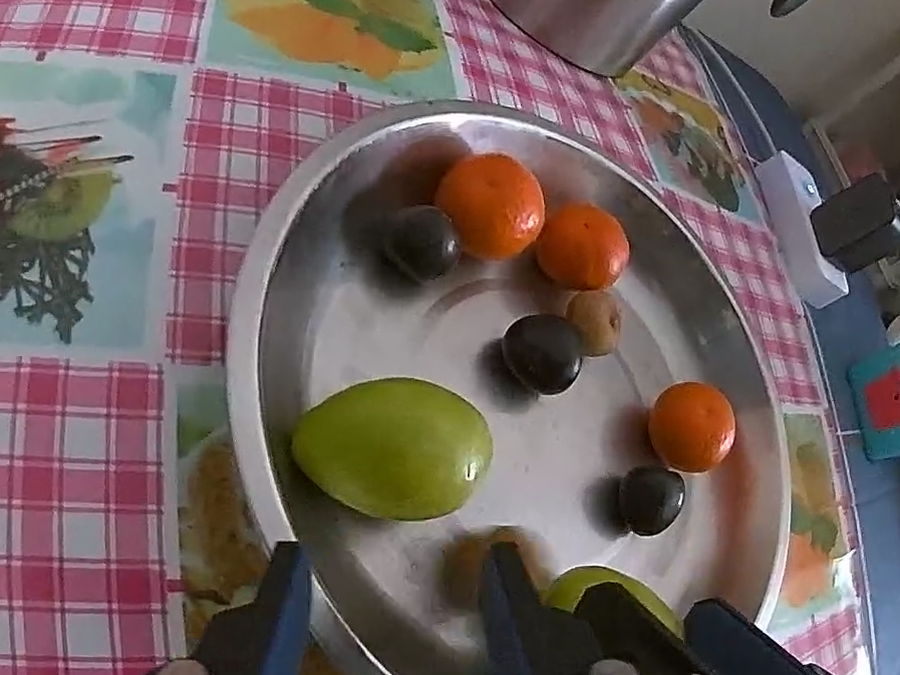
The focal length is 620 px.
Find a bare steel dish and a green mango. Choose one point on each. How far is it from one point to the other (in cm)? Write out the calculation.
Bare steel dish: at (319, 318), depth ≈ 18.9 cm
Green mango: at (397, 449), depth ≈ 15.5 cm
Offset in the image plane ≈ 4.4 cm
Depth offset = 18.9 − 15.5 = 3.4 cm
Distance = √(offset in the image plane² + depth offset²) = √(4.4² + 3.4²) = 5.6 cm
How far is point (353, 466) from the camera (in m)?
0.155
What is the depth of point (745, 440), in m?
0.240
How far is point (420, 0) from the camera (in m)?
0.276
